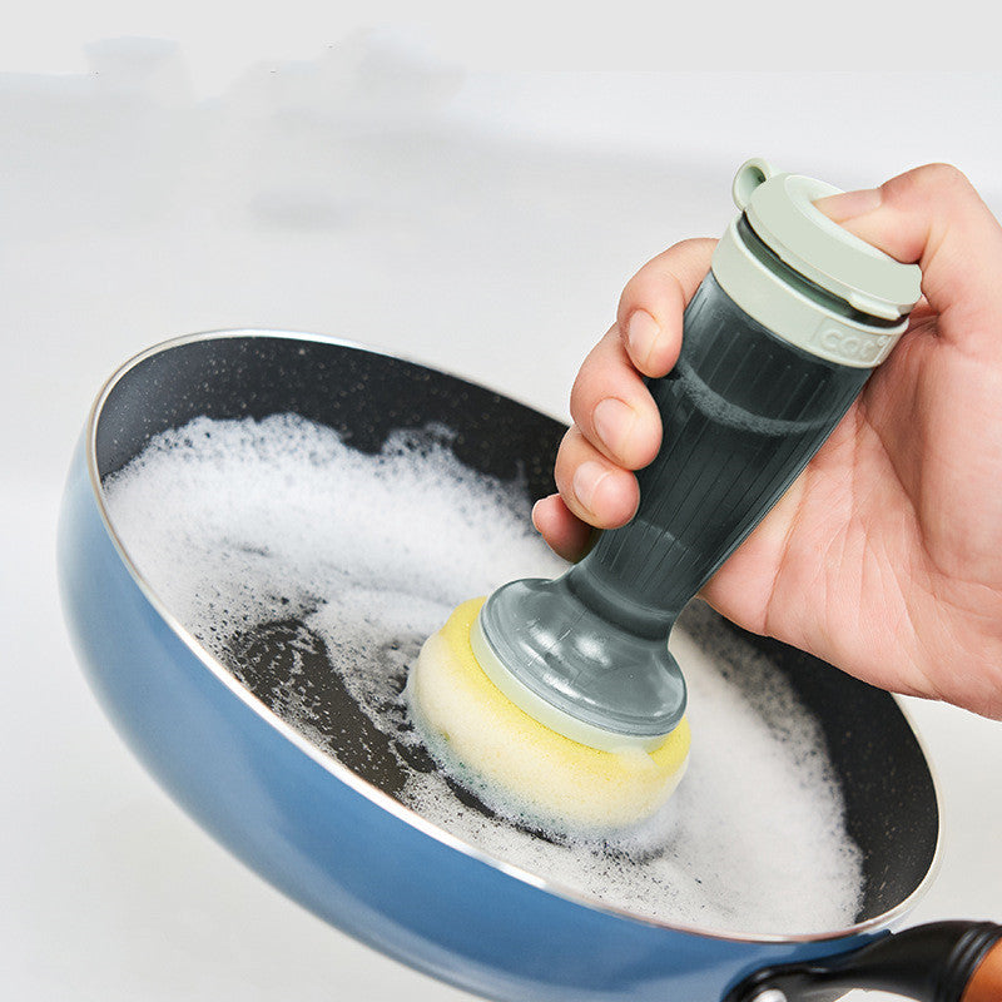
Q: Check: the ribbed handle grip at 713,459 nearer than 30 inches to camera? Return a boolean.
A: true
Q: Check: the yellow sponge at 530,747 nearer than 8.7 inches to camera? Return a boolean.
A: false
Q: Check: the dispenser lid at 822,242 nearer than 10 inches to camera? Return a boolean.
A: false
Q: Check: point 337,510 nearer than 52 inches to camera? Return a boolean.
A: true
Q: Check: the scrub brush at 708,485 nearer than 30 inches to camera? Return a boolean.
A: true
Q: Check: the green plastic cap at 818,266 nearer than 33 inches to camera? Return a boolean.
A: true
